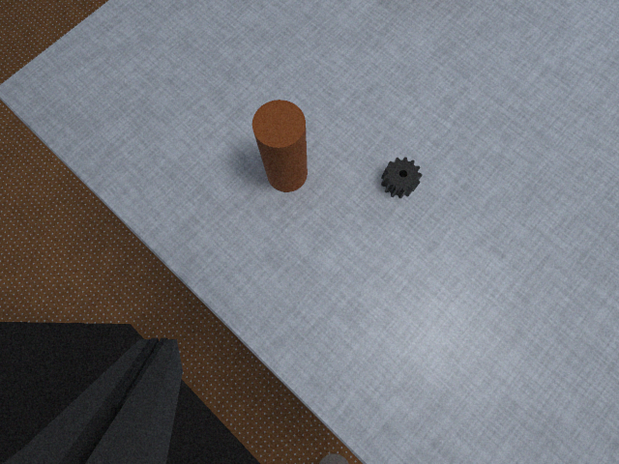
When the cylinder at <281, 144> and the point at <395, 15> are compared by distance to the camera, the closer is the cylinder at <281, 144>.
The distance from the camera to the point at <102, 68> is 37.7 cm.
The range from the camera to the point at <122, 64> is 37.8 cm.
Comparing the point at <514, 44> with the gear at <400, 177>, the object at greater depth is the point at <514, 44>.
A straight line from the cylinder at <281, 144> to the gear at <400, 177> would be 12.0 cm long.
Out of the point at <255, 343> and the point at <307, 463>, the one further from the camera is the point at <307, 463>.
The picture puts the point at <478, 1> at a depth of 39.4 cm.
